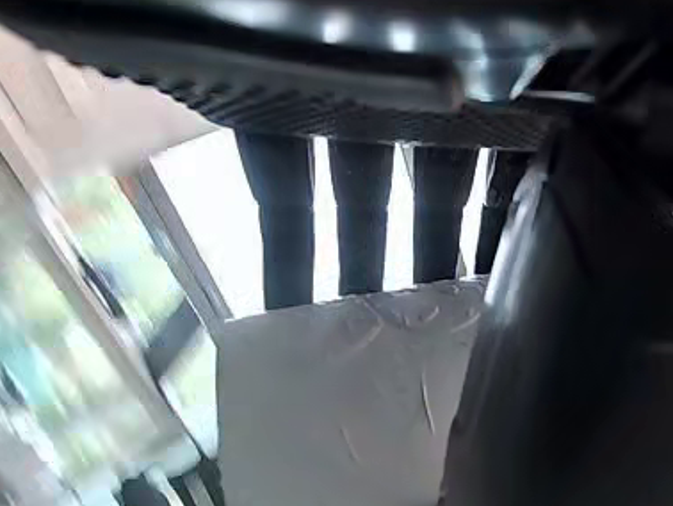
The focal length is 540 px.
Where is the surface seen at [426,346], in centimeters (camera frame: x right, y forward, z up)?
(1.8, 10.6, -1.9)

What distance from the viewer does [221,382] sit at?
0.11m

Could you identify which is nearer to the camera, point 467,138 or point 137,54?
point 137,54

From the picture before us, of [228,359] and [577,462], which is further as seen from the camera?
[228,359]

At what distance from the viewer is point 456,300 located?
0.11 meters

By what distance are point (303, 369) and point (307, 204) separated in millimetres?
37

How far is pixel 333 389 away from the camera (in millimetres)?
105

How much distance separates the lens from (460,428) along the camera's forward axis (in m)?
0.07

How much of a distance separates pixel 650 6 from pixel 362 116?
0.04 meters

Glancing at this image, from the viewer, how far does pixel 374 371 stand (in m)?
0.10

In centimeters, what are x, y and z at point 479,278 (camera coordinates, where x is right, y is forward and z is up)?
(3.2, 11.6, -0.6)

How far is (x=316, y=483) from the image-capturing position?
9.9cm

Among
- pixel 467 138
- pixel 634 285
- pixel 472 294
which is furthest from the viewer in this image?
pixel 472 294

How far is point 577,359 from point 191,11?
0.05 meters

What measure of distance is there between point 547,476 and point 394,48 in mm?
47

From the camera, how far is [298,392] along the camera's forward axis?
10.6 cm

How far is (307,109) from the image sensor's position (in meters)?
0.07

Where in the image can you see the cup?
[333, 430]
